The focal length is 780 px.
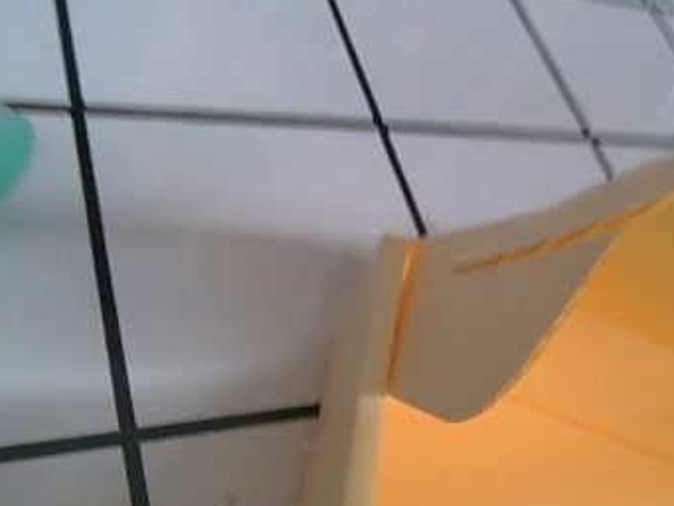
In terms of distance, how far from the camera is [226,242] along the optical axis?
0.22 m

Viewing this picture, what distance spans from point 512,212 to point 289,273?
0.305 feet

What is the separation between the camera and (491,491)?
20.4cm

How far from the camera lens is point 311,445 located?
19.5 cm

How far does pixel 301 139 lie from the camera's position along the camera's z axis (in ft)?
0.84

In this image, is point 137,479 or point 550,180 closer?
point 137,479

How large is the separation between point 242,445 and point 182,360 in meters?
0.03

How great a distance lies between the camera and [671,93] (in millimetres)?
364

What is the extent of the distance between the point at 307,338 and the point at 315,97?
9.5 cm

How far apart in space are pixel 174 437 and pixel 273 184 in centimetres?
8.7

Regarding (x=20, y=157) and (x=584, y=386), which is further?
(x=584, y=386)

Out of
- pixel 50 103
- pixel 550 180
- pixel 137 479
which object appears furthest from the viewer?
pixel 550 180

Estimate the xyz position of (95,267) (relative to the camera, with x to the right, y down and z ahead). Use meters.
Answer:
(-0.061, 0.004, 0.204)

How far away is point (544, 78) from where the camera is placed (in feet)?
1.09

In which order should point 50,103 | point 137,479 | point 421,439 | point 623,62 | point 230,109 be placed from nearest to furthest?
1. point 137,479
2. point 421,439
3. point 50,103
4. point 230,109
5. point 623,62

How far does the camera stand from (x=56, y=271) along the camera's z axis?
19.9cm

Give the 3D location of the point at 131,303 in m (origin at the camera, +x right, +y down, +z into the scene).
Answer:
(-0.051, 0.013, 0.201)

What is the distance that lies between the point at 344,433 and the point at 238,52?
157 millimetres

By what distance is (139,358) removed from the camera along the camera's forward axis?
0.19 m

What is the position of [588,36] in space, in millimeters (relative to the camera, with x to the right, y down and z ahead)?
(120, -103, 365)

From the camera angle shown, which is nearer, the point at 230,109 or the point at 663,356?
the point at 663,356

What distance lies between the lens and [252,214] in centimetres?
23.1

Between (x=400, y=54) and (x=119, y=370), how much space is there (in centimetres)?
17.2
